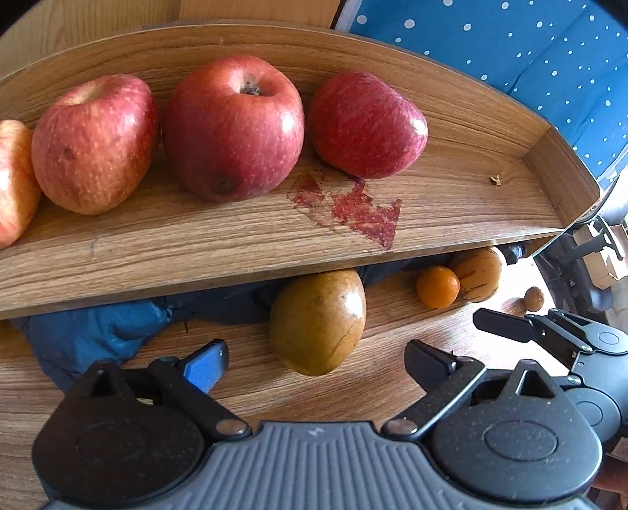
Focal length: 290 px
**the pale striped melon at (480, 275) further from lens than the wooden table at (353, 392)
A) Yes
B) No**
A

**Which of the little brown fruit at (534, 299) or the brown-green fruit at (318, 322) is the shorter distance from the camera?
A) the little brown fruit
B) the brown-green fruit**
B

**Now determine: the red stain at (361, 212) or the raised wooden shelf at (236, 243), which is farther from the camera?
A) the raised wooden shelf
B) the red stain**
B

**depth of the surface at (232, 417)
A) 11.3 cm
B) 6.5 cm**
B

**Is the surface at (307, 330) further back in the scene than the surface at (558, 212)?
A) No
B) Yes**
A

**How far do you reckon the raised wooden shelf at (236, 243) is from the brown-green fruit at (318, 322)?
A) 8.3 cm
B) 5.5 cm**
B

